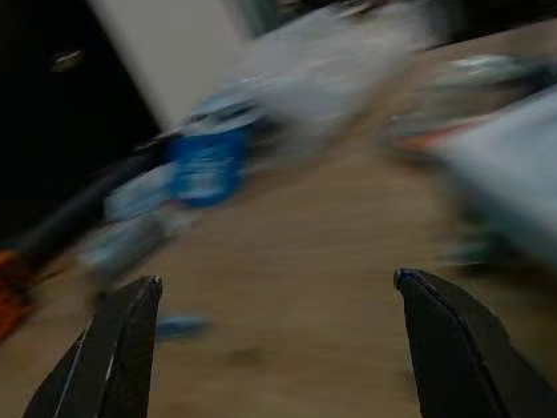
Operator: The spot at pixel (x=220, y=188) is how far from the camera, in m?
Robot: 0.559 metres
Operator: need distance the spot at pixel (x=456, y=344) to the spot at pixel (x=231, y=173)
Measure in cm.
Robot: 49.5 centimetres
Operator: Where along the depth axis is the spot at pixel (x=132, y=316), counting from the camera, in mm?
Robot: 89 millimetres
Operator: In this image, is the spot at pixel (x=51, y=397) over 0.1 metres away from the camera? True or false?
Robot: False
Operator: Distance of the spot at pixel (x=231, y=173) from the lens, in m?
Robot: 0.571 metres
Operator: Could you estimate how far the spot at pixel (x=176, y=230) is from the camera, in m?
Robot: 0.551 metres
